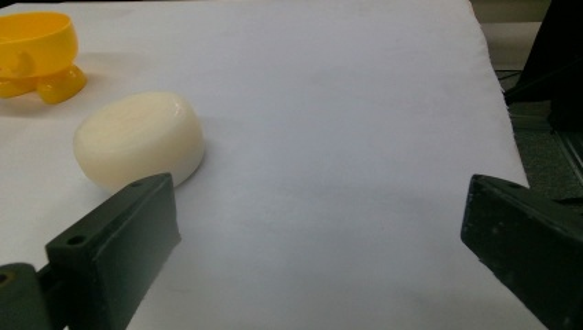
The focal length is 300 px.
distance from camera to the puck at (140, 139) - 15.1 centimetres.
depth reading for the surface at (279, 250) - 13.9 centimetres.
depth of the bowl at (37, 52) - 23.3 centimetres.
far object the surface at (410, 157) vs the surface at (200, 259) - The surface at (410, 157).
